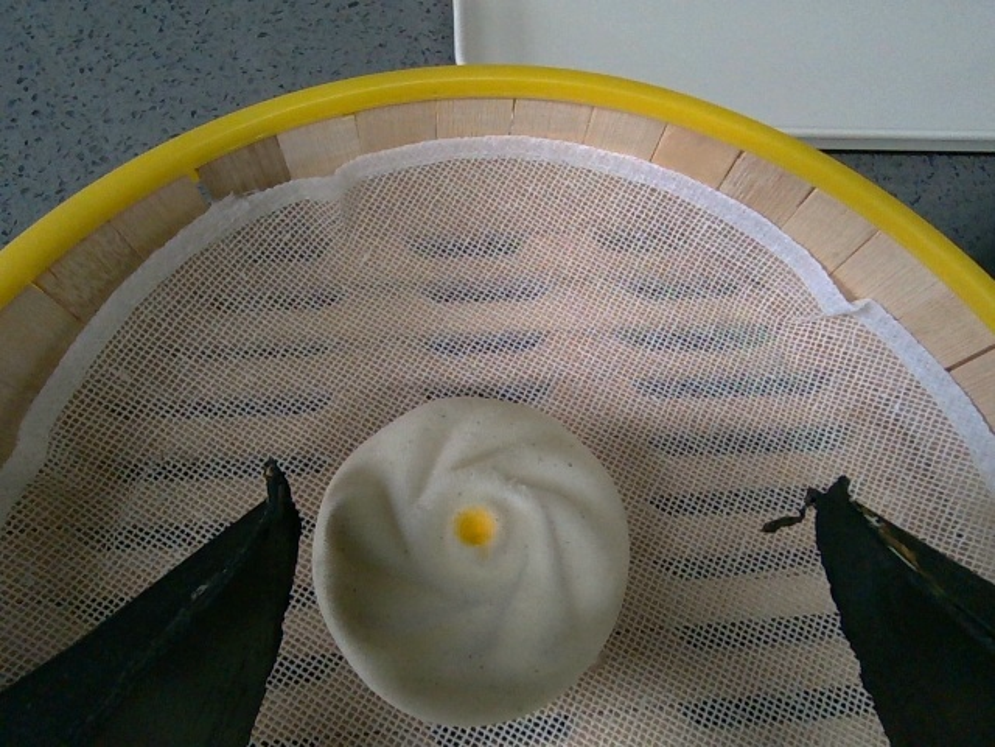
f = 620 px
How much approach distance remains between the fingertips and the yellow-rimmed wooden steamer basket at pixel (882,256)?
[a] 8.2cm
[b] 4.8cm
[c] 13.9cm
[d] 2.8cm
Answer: [b]
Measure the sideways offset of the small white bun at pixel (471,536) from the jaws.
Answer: 1.3cm to the left
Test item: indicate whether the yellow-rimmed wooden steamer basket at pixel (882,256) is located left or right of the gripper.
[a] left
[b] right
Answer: [b]
